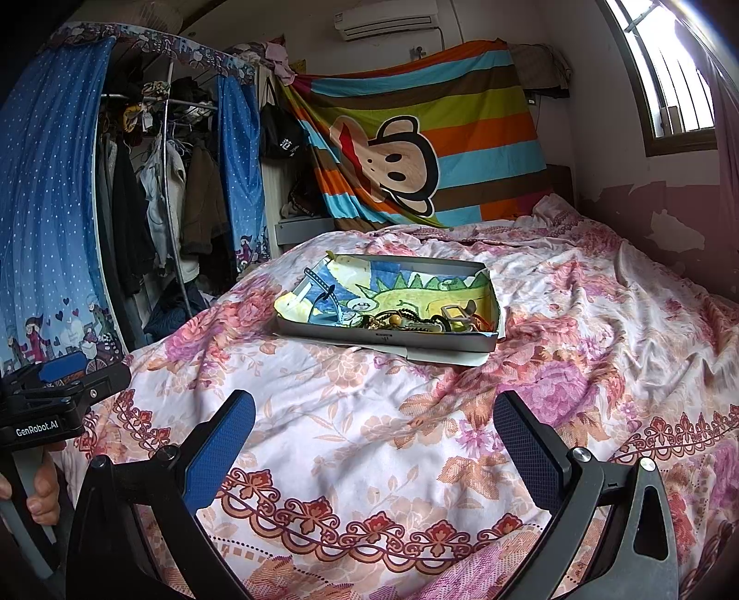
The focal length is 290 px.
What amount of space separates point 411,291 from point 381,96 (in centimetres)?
156.4

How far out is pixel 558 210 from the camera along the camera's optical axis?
1.269 metres

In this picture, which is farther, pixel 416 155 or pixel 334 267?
pixel 416 155

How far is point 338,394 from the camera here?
0.330 meters

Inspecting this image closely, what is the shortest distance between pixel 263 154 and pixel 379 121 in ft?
2.380

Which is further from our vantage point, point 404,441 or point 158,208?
point 158,208

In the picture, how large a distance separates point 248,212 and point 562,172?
1931mm

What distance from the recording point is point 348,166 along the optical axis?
1512mm

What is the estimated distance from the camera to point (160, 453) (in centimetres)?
6.1

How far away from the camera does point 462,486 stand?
0.623 ft

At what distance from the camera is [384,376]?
36.4 cm

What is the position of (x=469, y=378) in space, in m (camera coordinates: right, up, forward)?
(0.117, -0.080, 0.316)

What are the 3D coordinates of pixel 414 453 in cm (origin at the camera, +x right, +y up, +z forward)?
(3.6, -11.7, 21.1)

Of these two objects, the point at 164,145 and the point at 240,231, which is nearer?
the point at 164,145

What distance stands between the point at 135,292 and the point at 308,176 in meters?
1.196

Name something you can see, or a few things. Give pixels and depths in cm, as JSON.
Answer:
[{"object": "blue watch strap", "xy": [326, 296], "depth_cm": 54.1}, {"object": "shallow grey tray", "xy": [393, 339], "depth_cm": 40.8}]

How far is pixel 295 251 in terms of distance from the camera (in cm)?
88.3

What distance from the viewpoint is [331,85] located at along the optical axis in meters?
1.378
